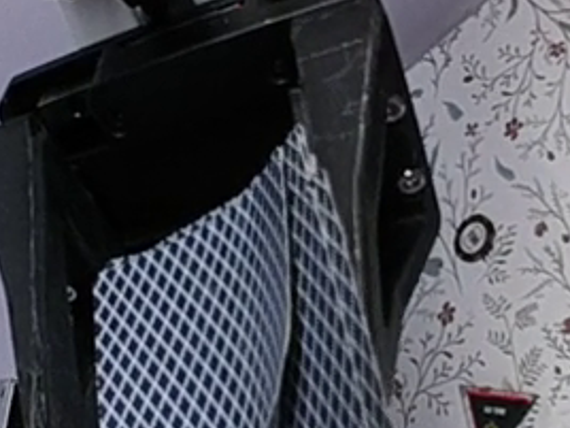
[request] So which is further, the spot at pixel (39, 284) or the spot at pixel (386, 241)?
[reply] the spot at pixel (386, 241)
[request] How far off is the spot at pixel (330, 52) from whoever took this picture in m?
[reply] around 0.145m
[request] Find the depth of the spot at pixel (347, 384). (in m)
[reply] around 0.101m
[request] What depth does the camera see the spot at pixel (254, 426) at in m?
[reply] around 0.111m
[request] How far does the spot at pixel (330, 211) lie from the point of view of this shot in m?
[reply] around 0.119m
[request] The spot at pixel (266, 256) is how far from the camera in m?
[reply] around 0.127m
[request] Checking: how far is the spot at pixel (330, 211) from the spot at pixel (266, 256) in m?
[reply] around 0.015m
